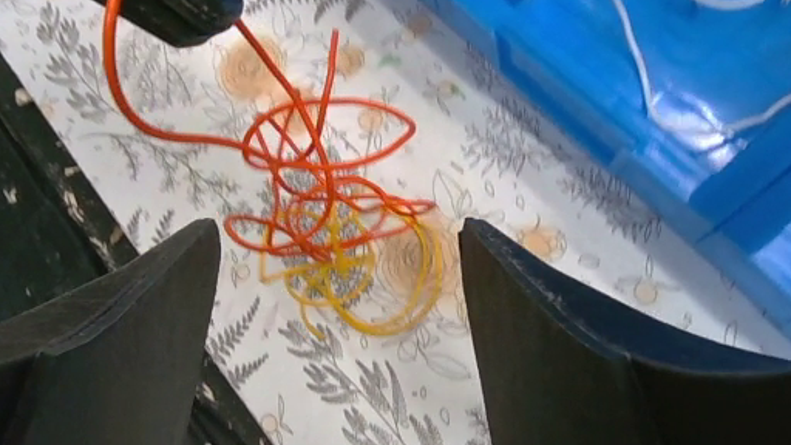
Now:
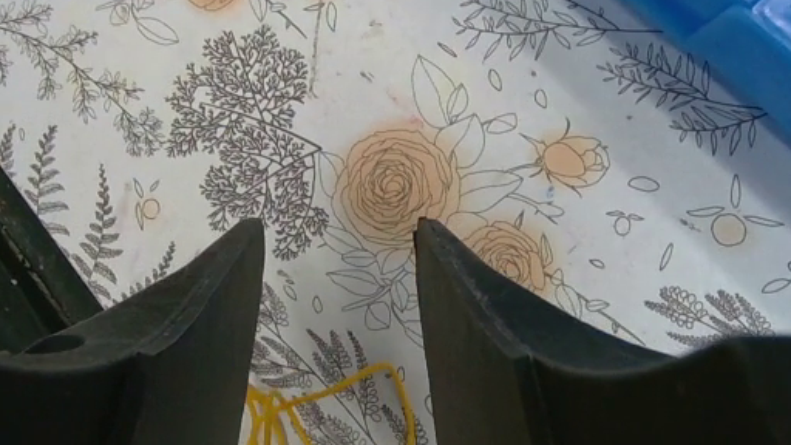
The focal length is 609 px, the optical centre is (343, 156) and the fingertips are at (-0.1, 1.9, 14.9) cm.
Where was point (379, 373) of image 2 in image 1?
[407, 391]
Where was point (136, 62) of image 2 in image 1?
[236, 167]
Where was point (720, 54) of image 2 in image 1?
[626, 176]
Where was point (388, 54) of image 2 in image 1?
[416, 168]
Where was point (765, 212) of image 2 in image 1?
[668, 281]
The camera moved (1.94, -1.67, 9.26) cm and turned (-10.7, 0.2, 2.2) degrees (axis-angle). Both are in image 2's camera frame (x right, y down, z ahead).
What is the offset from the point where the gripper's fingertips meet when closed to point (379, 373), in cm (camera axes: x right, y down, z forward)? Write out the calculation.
In image 1: (407, 391)
Lens distortion: small
Without the rotation = (407, 391) rotated by (10.7, -0.2, -2.2) degrees = (408, 265)
Disparity in y = 265 - 373 = -108 px
Pixels from centre = 265 - 156 = 109 px
Depth = (focal length * move down - pixels from centre * move ahead) / disparity = (609 * (-1.67) - 109 * 9.26) / (-108) = (-1017.03 - 1009.34) / (-108) = -2026.37 / (-108) = 18.8 cm
Right of the camera = (x - centre x) * depth / focal length = (379 - 343) * 18.8 / 609 = 1.1 cm
Down from the camera = (y - centre y) * depth / focal length = (373 - 156) * 18.8 / 609 = 6.7 cm
From the fingertips = (right, down, depth) - fingertips = (1.1, 6.7, 18.8) - (-0.1, 1.9, 14.9) = (1.2, 4.8, 3.9) cm
Between the fingers? no
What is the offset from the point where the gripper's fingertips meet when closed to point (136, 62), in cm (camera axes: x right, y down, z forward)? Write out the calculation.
In image 1: (236, 167)
Lens distortion: small
Without the rotation = (236, 167) rotated by (10.7, -0.2, -2.2) degrees = (231, 57)
Disparity in x = 231 - 136 = 95 px
Pixels from centre = 231 - 343 = -112 px
Depth = (focal length * move right - pixels from centre * move ahead) / disparity = (609 * 1.94 - (-112) * 9.26) / 95 = (1181.46 - (-1037.12)) / 95 = 2218.58 / 95 = 23.4 cm
Right of the camera = (x - centre x) * depth / focal length = (136 - 343) * 23.4 / 609 = -8.0 cm
Down from the camera = (y - centre y) * depth / focal length = (62 - 156) * 23.4 / 609 = -3.6 cm
From the fingertips = (right, down, depth) - fingertips = (-8.0, -3.6, 23.4) - (-0.1, 1.9, 14.9) = (-7.9, -5.5, 8.5) cm
Between the fingers? no
